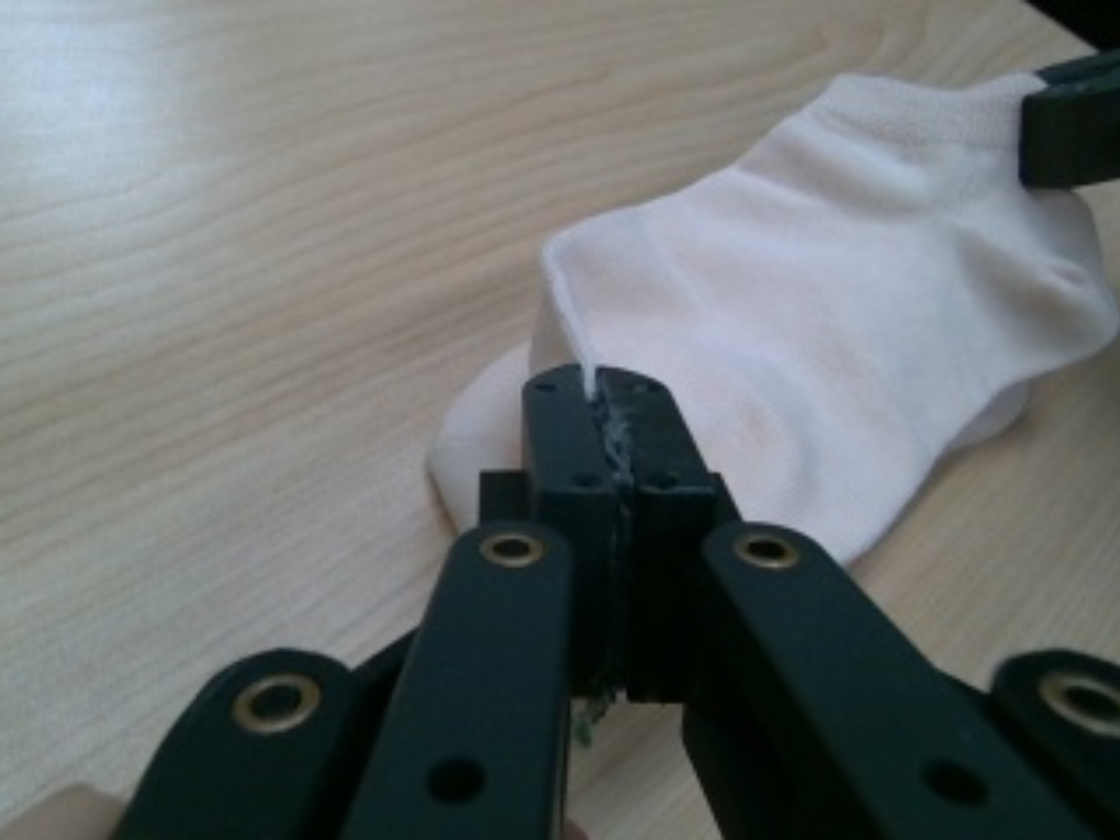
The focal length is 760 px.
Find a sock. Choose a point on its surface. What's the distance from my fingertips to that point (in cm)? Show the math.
Where the fingertips would meet: pixel (579, 470), depth ≈ 11.4 cm
Sock: pixel (845, 292), depth ≈ 17.4 cm
Ahead = object depth − fingertip depth = 17.4 − 11.4 = 6.0 cm
Right of the fingertips ≈ 6.6 cm
Down from the fingertips ≈ -3.7 cm
Straight-line distance = √(ahead² + right² + down²) = √(6.0² + 6.6² + (-3.7)²) = 9.7 cm
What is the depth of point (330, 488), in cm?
14.7
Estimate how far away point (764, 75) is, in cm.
29.5
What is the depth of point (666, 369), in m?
0.151
